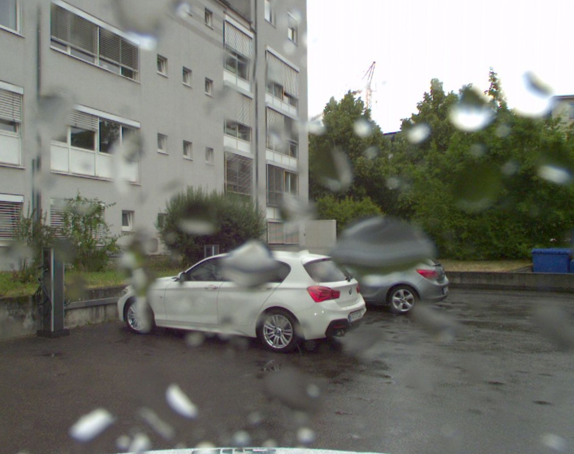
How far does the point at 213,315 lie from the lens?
8.04 meters

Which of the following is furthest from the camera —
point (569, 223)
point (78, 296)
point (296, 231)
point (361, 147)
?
point (361, 147)

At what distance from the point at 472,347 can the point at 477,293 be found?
326 inches

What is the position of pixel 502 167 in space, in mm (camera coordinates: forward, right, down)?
(24175, 9111, -2521)

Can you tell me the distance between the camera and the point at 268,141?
3112 cm

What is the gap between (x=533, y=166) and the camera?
23.2m

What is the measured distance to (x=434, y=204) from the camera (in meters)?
25.2

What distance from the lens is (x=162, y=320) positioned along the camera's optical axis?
8530mm

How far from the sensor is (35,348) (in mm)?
7432

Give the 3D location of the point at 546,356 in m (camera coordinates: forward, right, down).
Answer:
(7.51, 3.45, 1.74)

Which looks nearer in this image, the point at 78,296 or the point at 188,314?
the point at 188,314

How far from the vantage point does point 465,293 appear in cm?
1607

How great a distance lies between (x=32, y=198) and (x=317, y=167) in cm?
2839

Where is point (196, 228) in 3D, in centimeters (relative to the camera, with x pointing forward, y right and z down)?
(1512, -269, 4)

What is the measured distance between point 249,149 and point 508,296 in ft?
50.6

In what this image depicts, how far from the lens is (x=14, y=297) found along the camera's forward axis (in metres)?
8.01

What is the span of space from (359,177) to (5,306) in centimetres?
3609

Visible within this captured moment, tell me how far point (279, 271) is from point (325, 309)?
921 millimetres

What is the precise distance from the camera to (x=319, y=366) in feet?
23.9

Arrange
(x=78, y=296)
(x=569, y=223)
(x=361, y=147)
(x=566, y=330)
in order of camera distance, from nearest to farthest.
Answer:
(x=78, y=296), (x=566, y=330), (x=569, y=223), (x=361, y=147)

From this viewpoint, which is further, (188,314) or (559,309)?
(559,309)

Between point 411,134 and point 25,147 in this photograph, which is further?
point 411,134

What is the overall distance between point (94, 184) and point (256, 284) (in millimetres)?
11154
